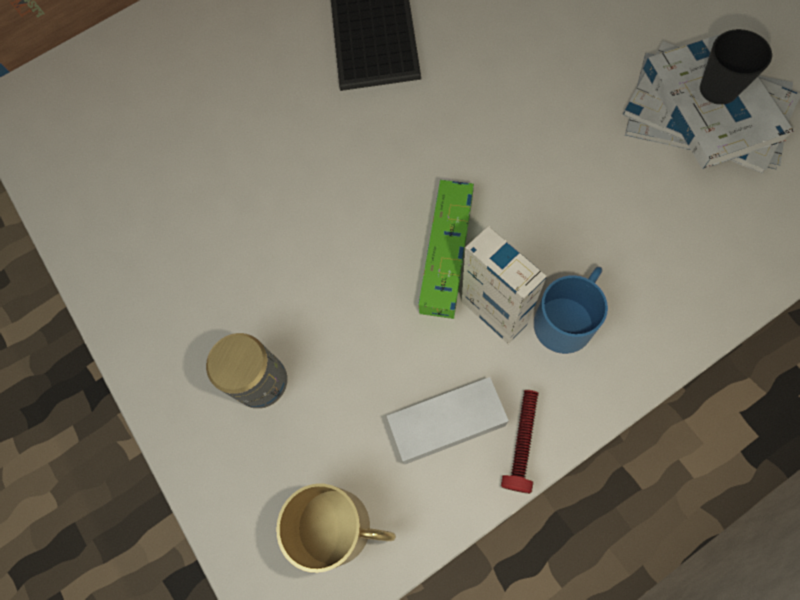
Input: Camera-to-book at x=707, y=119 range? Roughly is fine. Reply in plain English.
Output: It's roughly 88 cm from the lens.
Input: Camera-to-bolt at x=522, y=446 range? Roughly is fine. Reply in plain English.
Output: It's roughly 77 cm from the lens.
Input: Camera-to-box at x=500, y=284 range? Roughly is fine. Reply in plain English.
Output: It's roughly 69 cm from the lens.
